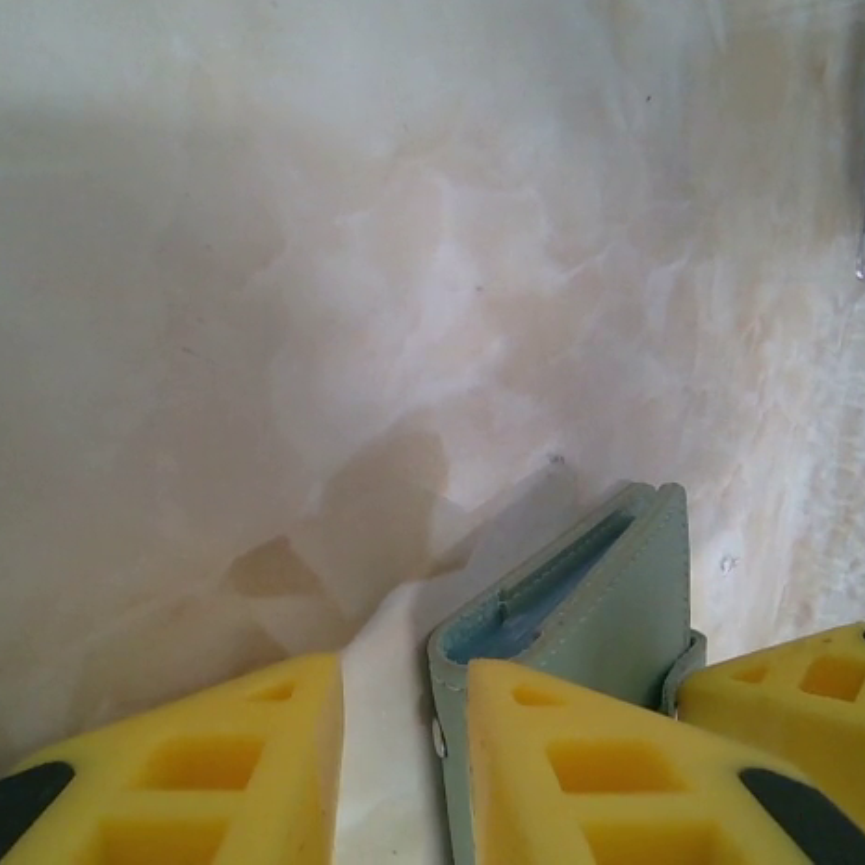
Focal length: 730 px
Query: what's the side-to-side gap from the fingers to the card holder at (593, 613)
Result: 0.031 m to the right
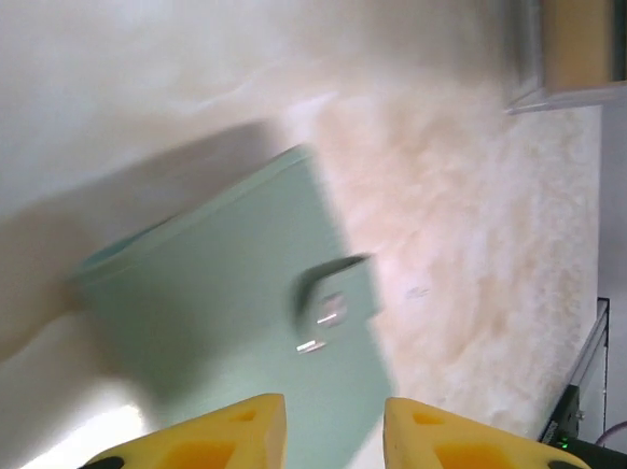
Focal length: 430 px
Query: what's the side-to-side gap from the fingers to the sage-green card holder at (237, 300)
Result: 0.025 m to the left
